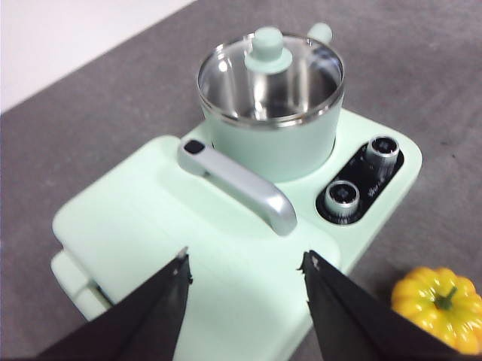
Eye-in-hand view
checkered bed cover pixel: not in this picture
grill cover position in the image: <162, 241>
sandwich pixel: not found
the pumpkin near <438, 307> left-right relation to gripper: right
